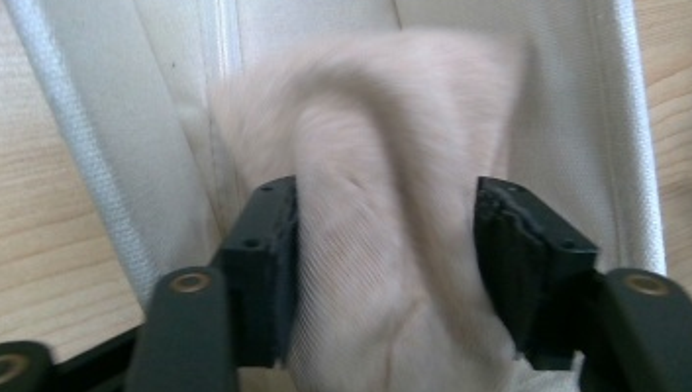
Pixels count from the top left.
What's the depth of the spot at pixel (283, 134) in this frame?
5.3 inches

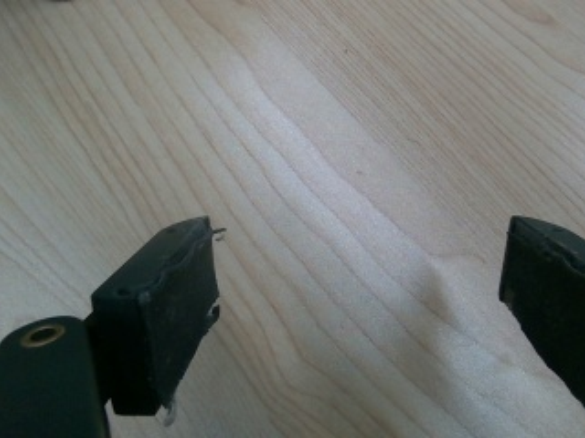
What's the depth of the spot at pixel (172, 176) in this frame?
5.8 inches

